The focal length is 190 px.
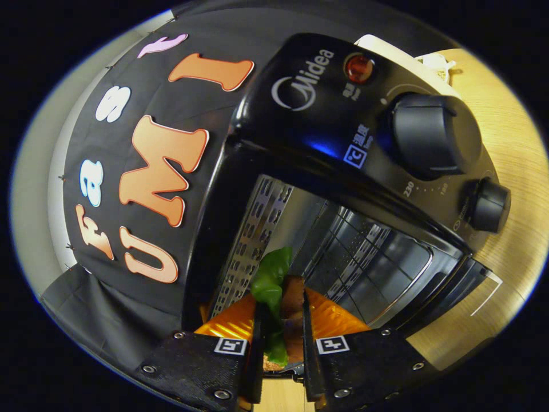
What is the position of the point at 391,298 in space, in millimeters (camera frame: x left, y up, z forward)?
(-113, -102, 133)

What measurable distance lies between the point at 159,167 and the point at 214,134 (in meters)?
0.224

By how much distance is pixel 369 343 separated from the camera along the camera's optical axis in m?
0.051

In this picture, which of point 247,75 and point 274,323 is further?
point 247,75

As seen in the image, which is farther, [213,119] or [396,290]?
[213,119]

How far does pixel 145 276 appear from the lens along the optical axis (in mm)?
676

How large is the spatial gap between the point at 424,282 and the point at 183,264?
754 mm

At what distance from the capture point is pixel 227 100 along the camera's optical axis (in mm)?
452

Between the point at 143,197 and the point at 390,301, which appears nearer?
the point at 390,301

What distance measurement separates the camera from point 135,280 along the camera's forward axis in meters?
0.689

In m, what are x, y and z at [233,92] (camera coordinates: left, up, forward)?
(0.124, 0.382, 0.444)

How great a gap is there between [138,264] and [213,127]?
74.2cm

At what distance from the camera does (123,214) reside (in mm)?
572

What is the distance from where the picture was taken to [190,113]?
1.516 feet

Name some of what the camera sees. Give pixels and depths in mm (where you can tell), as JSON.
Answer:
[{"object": "food", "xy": [275, 286]}, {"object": "orange tray", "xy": [334, 321], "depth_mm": 84}, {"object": "black toaster oven", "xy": [355, 131]}, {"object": "pale wooden table", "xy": [515, 171]}]

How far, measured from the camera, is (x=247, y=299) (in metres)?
0.115

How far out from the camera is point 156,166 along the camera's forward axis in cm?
51.4

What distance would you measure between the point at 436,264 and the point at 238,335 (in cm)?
15.6
